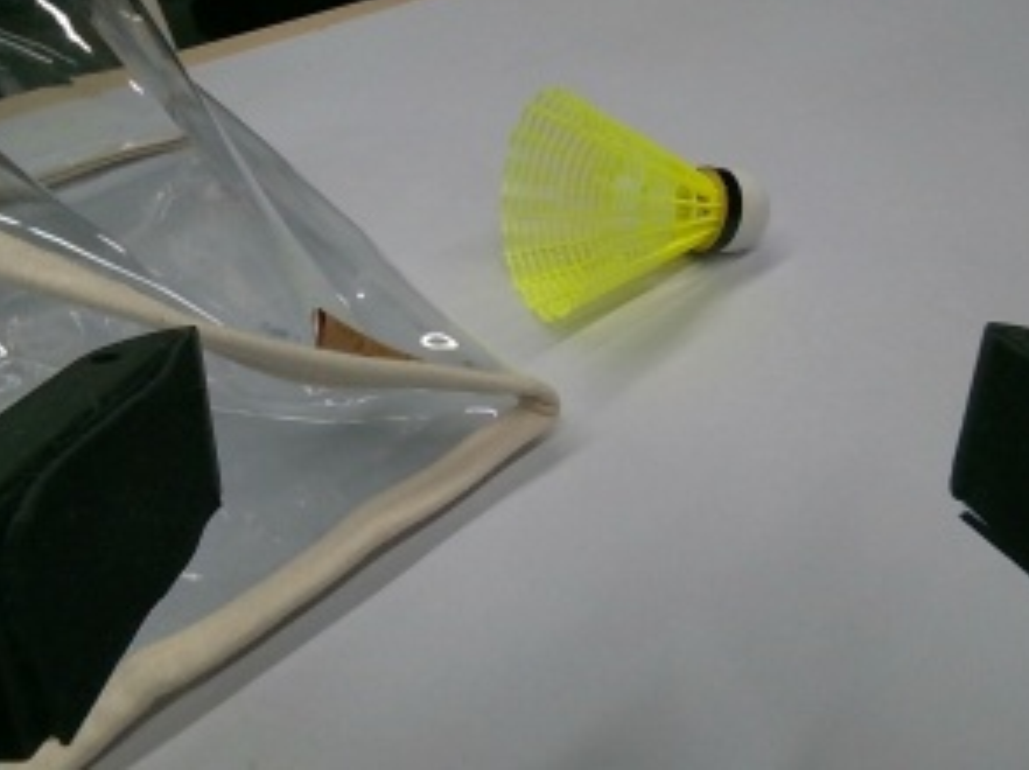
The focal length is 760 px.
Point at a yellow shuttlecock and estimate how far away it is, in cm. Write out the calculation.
Pixel: (677, 204)
Opposite edges: (577, 311), (654, 146)
Size in the image = sqrt((654 - 577)^2 + (311 - 146)^2) = 182 px
Real size: about 5.3 cm
Depth = focal length * real size / size in the image = 760 * 5.3 / 182 = 22.1 cm
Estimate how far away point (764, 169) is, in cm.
28.9
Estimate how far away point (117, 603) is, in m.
0.07
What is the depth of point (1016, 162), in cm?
28.9
